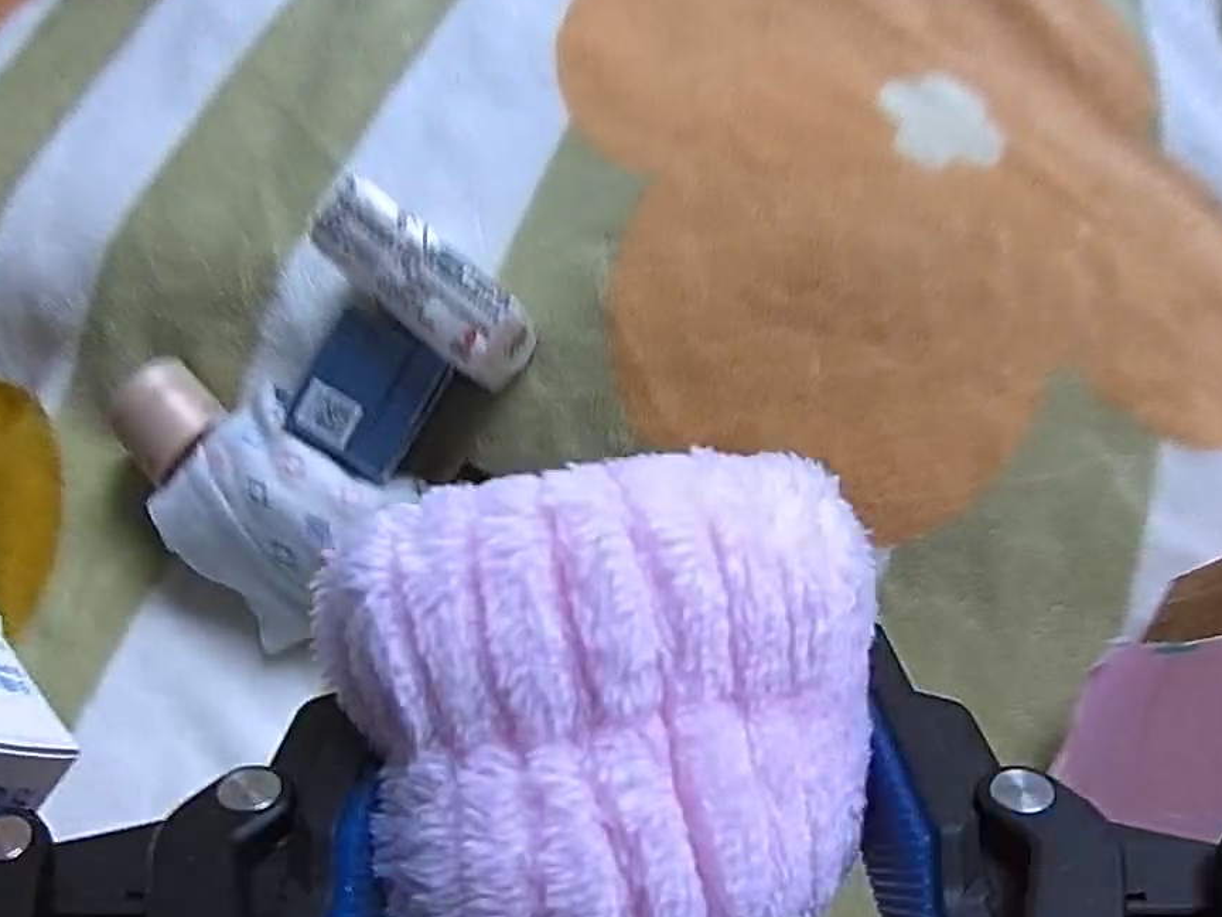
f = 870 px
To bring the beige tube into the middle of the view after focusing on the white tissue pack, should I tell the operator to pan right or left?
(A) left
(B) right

(A)

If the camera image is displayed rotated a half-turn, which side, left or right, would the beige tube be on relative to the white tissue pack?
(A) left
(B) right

(B)

